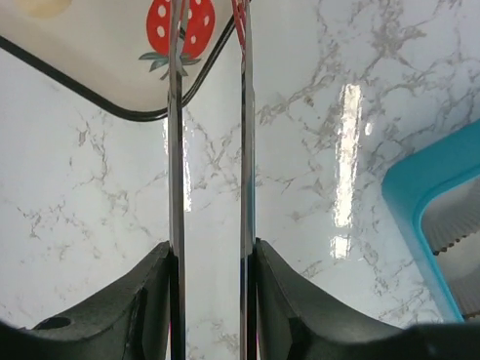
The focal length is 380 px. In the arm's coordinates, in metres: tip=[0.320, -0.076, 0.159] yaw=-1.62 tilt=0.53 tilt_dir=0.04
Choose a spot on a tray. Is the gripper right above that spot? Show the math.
Tray: pixel (94, 35)
Going straight down, the gripper lands at: (224, 159)
Error right in the picture ≈ -0.087 m
Error up in the picture ≈ 0.087 m
Picture right, in the arm's axes = (cos(yaw), sin(yaw)) = (cos(-1.62), sin(-1.62)) = (-0.049, -0.999)
Picture up, in the arm's axes = (-sin(yaw), cos(yaw)) = (0.999, -0.049)
Move = error right · picture right + error up · picture up = -0.087 · (-0.049, -0.999) + 0.087 · (0.999, -0.049) = (0.091, 0.083) m
Target = tip + move = (0.320, -0.076) + (0.091, 0.083) = (0.411, 0.007) m
Distance to move = √(0.091² + 0.083²) = 0.123 m
Lined up (within 0.02 m)? 0.123 ≥ 0.02, so no
